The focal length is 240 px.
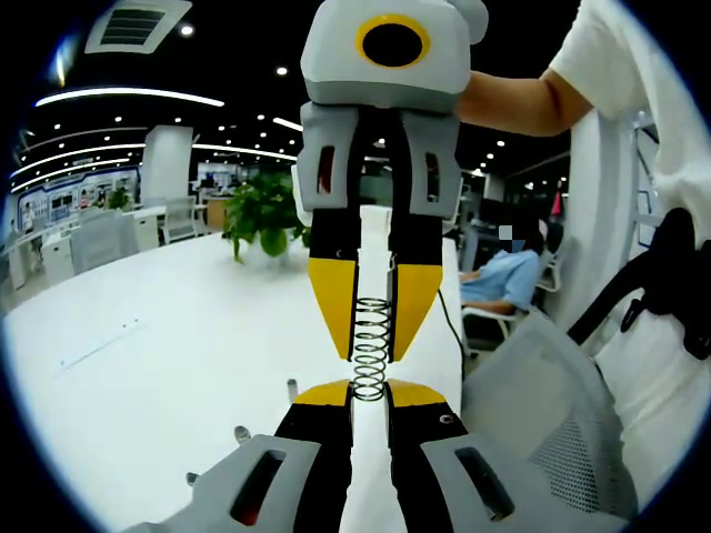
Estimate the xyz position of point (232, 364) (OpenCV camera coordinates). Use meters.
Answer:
(-0.201, 0.143, 0.300)

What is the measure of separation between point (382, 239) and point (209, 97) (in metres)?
4.00

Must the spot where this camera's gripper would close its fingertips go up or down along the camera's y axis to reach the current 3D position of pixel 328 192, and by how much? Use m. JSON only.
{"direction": "up", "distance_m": 0.094}

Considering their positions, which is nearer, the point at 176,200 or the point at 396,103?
the point at 396,103

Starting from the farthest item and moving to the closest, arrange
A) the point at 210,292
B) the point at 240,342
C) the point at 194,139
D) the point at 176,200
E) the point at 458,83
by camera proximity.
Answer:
the point at 194,139, the point at 176,200, the point at 210,292, the point at 240,342, the point at 458,83

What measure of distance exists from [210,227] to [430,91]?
4646mm

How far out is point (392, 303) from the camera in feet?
0.34

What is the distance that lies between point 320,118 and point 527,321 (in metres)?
0.34

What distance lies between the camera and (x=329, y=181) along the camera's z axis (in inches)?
4.04

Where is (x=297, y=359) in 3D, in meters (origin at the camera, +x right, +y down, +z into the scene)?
(-0.106, 0.139, 0.344)

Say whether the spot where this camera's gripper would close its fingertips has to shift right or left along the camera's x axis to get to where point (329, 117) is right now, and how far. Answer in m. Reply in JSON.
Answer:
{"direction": "left", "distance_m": 0.021}

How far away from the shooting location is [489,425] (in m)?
0.22

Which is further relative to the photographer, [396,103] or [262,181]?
[262,181]

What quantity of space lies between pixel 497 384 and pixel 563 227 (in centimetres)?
276.8

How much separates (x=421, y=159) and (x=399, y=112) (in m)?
0.03

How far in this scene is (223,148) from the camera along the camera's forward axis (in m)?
4.64

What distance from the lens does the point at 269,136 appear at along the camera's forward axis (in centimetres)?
510.8

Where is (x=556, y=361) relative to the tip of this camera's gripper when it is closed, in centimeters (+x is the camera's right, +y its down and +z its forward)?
(21.8, 4.6, 7.4)

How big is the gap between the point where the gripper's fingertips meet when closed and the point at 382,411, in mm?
197

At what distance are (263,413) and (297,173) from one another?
27.5 cm

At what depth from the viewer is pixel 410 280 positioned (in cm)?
10.0

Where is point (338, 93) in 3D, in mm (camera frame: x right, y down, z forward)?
(-12, -84, 88)

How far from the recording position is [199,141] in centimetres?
405.0

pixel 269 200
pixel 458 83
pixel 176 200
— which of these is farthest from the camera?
pixel 176 200

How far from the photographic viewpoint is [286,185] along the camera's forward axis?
0.60m

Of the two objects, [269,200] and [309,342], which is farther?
[269,200]

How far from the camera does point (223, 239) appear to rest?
96.8 centimetres
